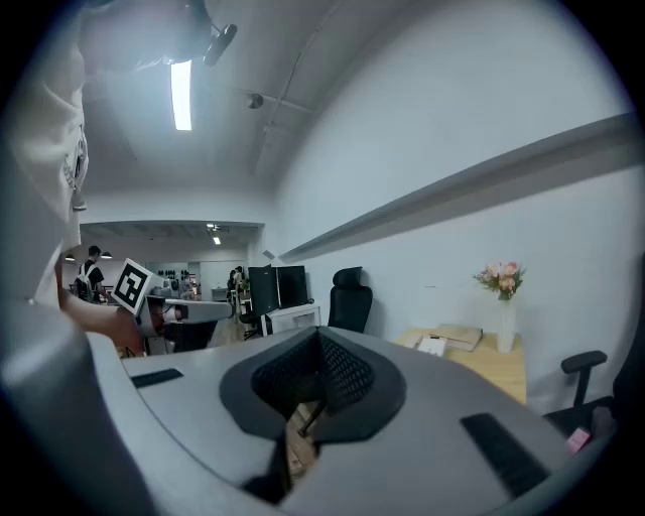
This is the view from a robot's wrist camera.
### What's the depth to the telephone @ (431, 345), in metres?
roughly 0.51m

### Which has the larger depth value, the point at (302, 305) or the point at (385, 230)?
the point at (302, 305)

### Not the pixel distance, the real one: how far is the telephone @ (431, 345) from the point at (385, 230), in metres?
roughly 0.77m

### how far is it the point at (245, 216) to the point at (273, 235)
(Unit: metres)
roughly 0.64m

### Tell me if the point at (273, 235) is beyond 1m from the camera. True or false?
true

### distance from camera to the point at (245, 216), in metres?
roughly 2.61m

